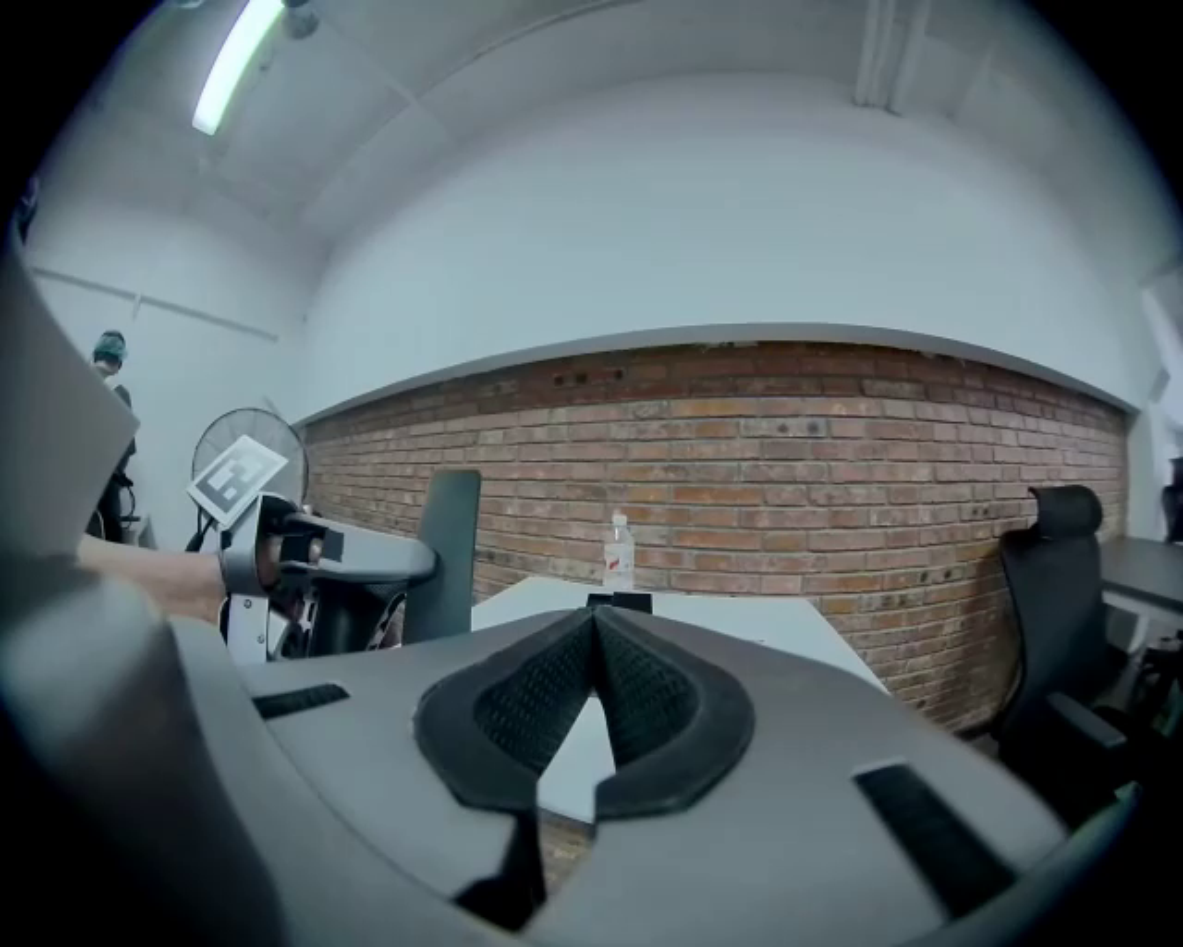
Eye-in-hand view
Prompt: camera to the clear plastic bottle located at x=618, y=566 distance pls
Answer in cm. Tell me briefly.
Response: 60.5 centimeters from the camera.

